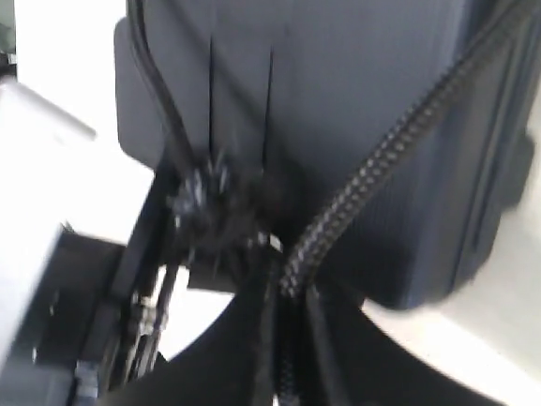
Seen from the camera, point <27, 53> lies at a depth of 57.6 cm.
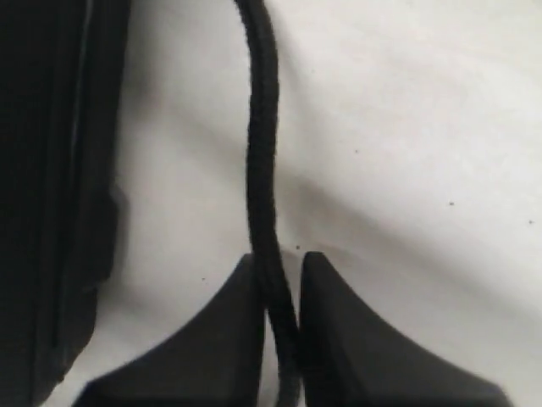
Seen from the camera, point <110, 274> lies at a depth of 14.5 cm.
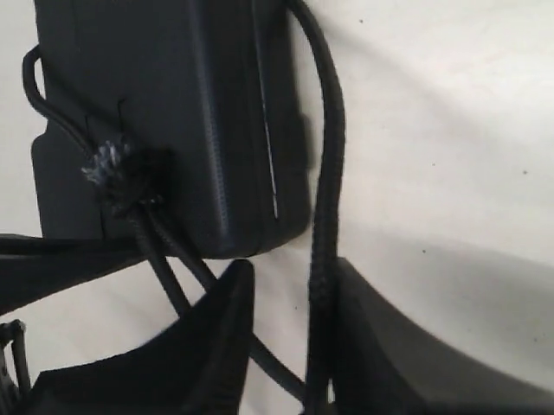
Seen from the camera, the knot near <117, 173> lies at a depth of 18.7 cm.
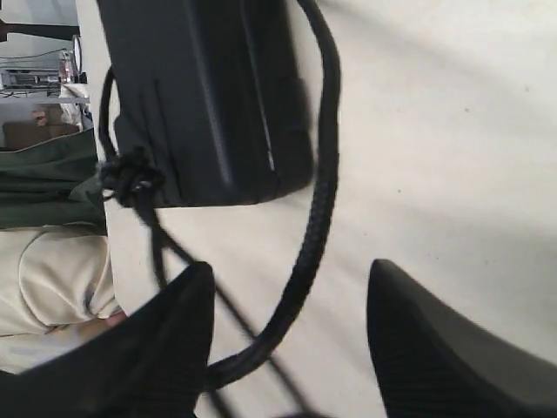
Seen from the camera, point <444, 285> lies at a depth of 18.6 cm.
